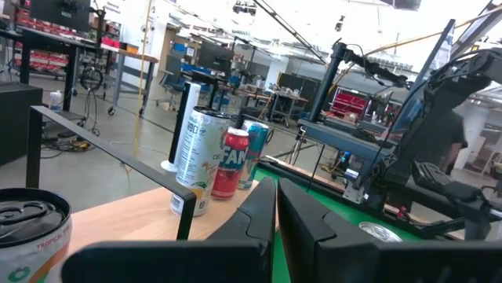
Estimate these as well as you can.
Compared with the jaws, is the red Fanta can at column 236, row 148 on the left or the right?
left
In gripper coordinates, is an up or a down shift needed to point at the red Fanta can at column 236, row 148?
down
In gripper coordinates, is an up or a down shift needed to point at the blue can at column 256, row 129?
down
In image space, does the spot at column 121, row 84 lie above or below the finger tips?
above
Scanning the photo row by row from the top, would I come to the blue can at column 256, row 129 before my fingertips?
yes
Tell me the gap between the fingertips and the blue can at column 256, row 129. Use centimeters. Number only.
37.3
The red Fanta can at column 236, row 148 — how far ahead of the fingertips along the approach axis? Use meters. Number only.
0.277
